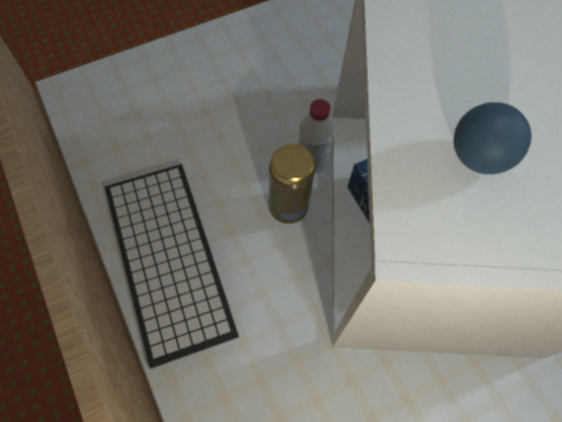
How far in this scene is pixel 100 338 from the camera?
0.573 meters

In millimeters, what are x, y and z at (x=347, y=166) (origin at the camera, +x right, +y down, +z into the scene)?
(110, -73, 837)

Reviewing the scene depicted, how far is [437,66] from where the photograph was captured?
0.554 meters

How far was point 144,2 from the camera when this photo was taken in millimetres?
2256

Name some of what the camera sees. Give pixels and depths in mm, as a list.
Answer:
- bottle (317, 133): 751 mm
- keyboard (169, 266): 757 mm
- ball (492, 138): 443 mm
- jar (291, 182): 685 mm

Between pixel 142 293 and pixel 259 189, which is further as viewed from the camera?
pixel 259 189

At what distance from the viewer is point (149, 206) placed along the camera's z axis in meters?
0.795

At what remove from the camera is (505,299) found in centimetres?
47.9

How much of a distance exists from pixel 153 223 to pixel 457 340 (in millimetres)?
467

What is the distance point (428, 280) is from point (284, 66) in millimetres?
613

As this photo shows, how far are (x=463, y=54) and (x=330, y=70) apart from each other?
16.09 inches

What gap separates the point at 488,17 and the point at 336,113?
321mm

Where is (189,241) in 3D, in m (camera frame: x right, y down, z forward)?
(-0.140, 0.047, 0.775)

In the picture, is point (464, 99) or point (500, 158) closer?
point (500, 158)

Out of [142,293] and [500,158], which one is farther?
[142,293]

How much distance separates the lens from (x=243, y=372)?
2.321 feet

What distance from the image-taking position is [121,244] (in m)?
0.770

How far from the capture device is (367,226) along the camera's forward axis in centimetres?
79.1
